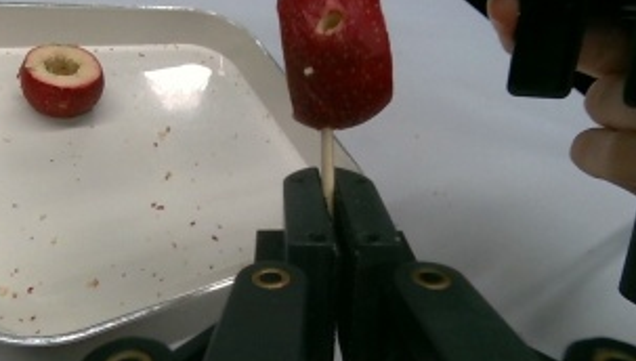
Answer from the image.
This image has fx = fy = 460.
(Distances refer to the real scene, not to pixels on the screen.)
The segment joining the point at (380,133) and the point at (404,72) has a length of 0.085 m.
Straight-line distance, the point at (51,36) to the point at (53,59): 0.037 m.
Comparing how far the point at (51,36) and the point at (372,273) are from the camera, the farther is the point at (51,36).
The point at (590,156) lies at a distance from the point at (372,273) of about 0.093 m.
